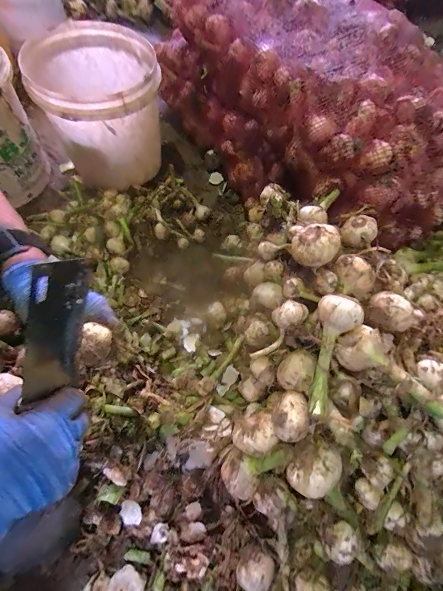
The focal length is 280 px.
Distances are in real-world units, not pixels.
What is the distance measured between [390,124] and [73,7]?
1.20 metres

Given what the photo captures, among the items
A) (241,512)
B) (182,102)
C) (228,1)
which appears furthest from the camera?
(182,102)

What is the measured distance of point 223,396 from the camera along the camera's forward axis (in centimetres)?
49.6

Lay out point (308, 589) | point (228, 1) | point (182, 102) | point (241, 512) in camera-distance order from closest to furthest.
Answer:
1. point (308, 589)
2. point (241, 512)
3. point (228, 1)
4. point (182, 102)

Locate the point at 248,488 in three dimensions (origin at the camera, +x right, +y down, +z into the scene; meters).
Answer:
(0.038, 0.273, 0.398)

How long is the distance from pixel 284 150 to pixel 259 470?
1.726 ft

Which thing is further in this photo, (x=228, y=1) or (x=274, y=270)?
(x=228, y=1)

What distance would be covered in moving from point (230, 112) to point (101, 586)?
2.836 feet

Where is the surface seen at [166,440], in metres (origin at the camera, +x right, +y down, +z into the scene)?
(-0.085, 0.226, 0.439)

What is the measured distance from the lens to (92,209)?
62.2 cm

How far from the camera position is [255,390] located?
1.532 feet

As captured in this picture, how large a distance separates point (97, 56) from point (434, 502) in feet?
3.35

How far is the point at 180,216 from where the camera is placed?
66.3 centimetres

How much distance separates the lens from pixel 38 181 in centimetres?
66.4

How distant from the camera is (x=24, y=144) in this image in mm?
581

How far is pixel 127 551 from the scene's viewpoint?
0.40 m

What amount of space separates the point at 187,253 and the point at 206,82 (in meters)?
0.40

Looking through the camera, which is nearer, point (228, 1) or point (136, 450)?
point (136, 450)

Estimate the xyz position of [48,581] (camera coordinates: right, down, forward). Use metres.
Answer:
(-0.241, 0.397, 0.390)

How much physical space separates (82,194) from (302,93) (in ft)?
1.65

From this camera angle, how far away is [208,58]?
597 mm

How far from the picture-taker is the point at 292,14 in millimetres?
489

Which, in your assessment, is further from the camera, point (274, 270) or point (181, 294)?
point (181, 294)
